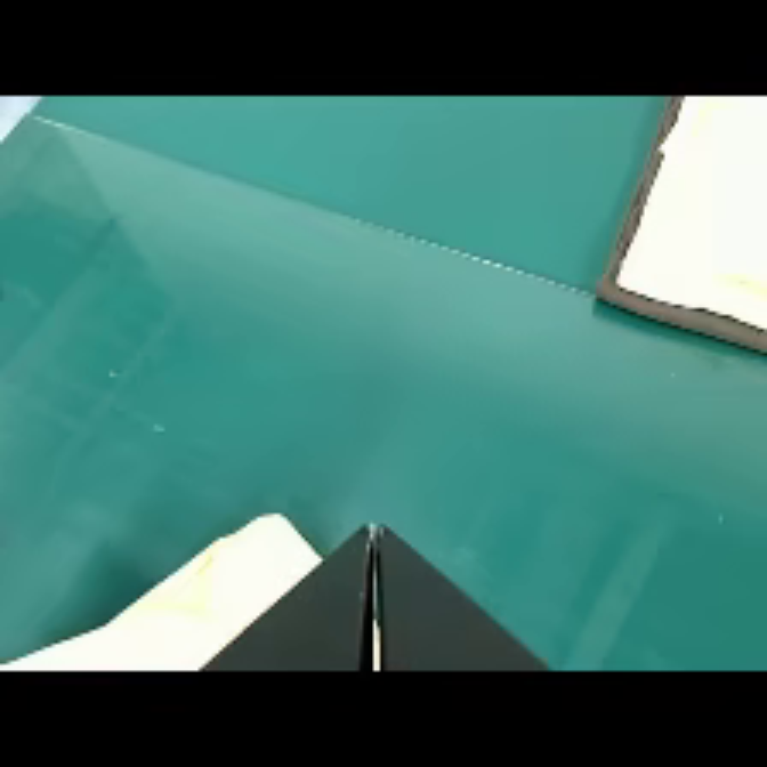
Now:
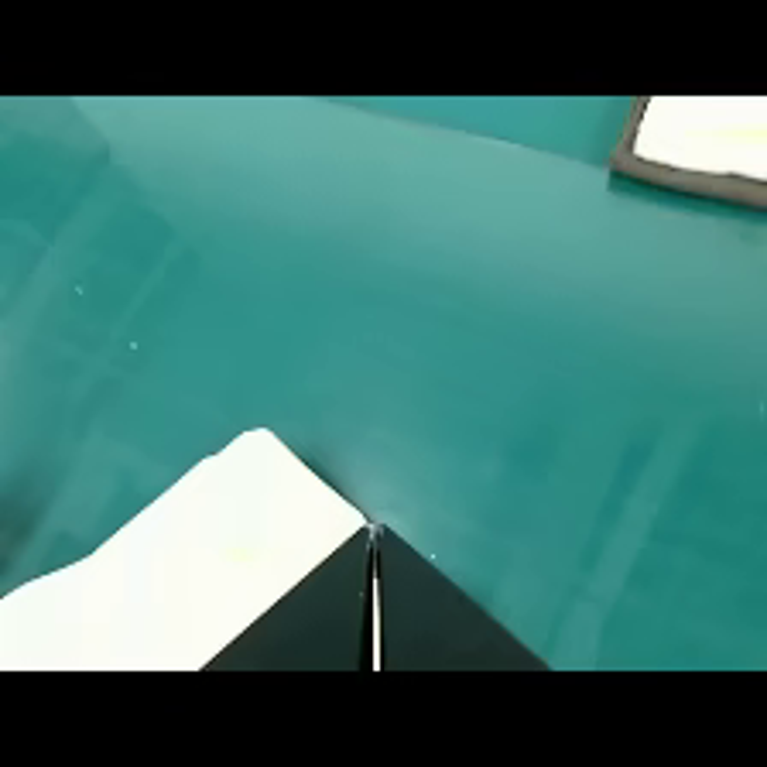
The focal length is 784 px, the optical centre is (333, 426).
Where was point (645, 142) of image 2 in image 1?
[627, 275]
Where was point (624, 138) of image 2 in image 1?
[608, 272]
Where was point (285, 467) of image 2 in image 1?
[296, 544]
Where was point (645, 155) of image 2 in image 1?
[626, 286]
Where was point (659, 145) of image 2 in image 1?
[639, 279]
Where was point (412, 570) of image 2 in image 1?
on the gripper
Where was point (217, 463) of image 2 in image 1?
[233, 537]
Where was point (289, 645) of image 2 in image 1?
on the gripper
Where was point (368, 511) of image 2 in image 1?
hidden
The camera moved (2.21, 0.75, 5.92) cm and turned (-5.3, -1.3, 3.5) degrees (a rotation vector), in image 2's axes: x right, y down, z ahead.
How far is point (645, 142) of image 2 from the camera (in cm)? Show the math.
In image 1: (627, 275)
Lens distortion: small
Without the rotation = (627, 275) rotated by (5.3, 1.3, -3.5) degrees = (642, 178)
Disparity in y = 178 − 142 = 36 px
Pixels from centre = 178 − 426 = -248 px
Depth = (focal length × move down − pixels from centre × move ahead) ÷ disparity = (784 × 0.75 − (-248) × 5.92) ÷ 36 = (588 − (-1468.16)) ÷ 36 = 2056.16 ÷ 36 = 57.1 cm
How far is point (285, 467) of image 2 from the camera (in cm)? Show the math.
In image 1: (296, 544)
Lens distortion: small
Without the rotation = (296, 544) rotated by (5.3, 1.3, -3.5) degrees = (319, 472)
Disparity in x = 319 − 285 = 34 px
Pixels from centre = 319 − 333 = -14 px
Depth = (focal length × move right − pixels from centre × move ahead) ÷ disparity = (784 × 2.21 − (-14) × 5.92) ÷ 34 = (1732.64 − (-82.88)) ÷ 34 = 1815.52 ÷ 34 = 53.4 cm
